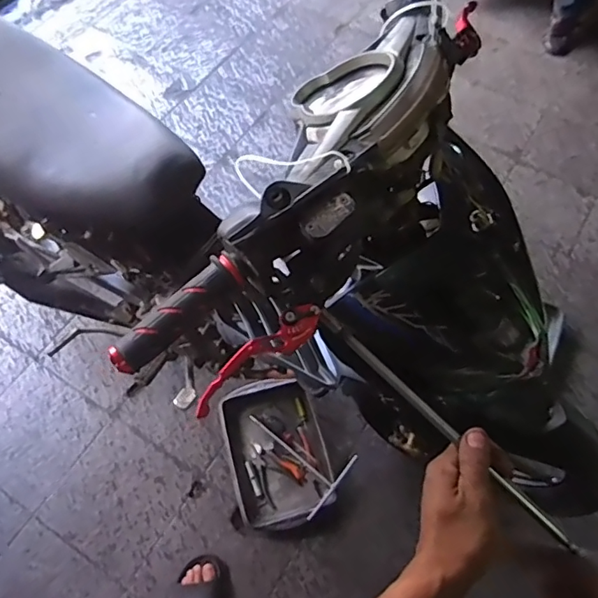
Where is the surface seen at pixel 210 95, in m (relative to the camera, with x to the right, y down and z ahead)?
(-0.331, -0.761, 1.916)

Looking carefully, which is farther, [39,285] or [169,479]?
[169,479]

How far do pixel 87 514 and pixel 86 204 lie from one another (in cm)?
82.6

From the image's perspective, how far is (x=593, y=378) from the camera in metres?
1.44

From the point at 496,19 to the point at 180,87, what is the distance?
52.48 inches

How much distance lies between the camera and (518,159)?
1801 millimetres

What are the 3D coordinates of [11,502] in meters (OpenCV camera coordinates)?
(-0.711, 0.505, 1.266)

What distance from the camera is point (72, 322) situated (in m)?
1.48

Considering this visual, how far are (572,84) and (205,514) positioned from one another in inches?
78.44

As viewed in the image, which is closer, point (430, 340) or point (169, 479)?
point (430, 340)

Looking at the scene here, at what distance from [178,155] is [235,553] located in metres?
0.92

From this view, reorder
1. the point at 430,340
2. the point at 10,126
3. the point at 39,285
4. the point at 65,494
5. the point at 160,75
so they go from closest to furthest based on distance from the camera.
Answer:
1. the point at 430,340
2. the point at 10,126
3. the point at 39,285
4. the point at 65,494
5. the point at 160,75

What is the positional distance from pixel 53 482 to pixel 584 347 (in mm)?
1491

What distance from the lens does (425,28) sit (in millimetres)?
541

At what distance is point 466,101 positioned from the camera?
184.6 centimetres

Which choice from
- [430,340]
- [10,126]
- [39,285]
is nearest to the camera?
[430,340]

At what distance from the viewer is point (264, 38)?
2074mm

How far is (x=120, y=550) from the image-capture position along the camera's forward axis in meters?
1.23

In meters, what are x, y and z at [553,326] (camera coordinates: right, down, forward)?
(0.741, 0.079, 1.491)

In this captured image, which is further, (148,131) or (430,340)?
(148,131)

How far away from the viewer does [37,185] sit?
0.82m

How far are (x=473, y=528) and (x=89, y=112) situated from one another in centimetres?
84.1

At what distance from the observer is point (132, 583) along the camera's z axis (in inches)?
47.21
